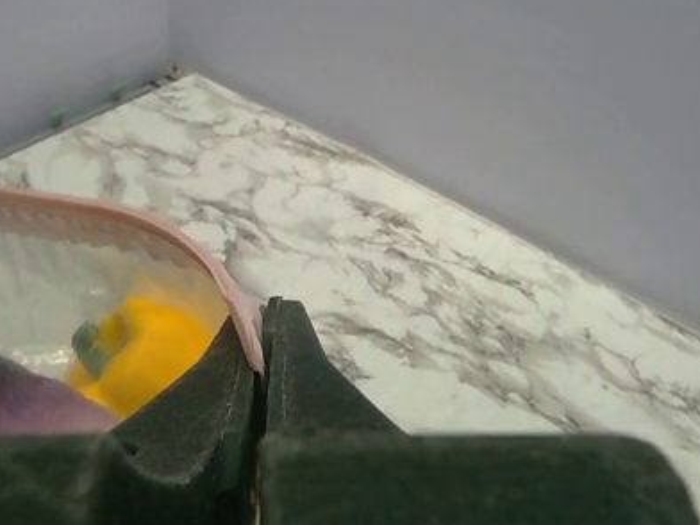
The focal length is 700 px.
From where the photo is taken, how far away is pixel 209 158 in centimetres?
86.2

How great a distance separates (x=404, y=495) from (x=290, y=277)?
69.9cm

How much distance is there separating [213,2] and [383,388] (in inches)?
23.56

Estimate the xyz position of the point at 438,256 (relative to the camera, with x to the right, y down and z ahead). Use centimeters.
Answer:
(9.7, -0.8, 78.9)

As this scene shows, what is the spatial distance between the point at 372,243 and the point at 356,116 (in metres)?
0.201

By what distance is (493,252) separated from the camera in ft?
2.653

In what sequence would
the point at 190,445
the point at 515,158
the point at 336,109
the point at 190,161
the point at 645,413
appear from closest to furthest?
the point at 190,445, the point at 645,413, the point at 515,158, the point at 190,161, the point at 336,109

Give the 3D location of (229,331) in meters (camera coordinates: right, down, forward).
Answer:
(-0.021, 0.012, 0.120)

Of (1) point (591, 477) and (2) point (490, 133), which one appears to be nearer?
(1) point (591, 477)

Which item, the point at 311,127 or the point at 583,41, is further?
the point at 311,127

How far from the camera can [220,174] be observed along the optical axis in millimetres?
843

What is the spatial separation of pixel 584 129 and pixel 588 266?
166 mm

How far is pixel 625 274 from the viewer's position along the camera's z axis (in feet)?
2.598

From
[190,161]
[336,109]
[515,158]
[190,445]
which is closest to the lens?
[190,445]

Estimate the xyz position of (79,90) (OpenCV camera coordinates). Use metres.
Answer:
(-0.371, -0.237, 0.926)

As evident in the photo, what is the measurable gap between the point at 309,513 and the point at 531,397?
0.664m

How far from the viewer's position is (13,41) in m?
0.803

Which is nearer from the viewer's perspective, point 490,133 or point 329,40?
point 490,133

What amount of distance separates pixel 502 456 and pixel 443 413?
617 mm

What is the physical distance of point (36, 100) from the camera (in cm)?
87.4

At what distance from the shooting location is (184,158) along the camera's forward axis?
33.63 inches

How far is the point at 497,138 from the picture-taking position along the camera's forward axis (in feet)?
2.617

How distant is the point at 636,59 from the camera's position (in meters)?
0.667
